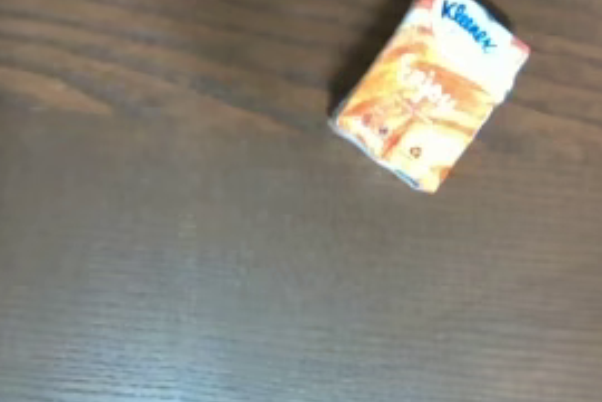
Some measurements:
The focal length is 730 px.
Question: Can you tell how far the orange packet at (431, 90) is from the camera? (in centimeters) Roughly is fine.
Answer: It's 29 cm away.

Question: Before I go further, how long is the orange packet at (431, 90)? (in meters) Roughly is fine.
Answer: About 0.07 m.

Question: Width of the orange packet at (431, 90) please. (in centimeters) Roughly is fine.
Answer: About 5 cm, judging by the image.

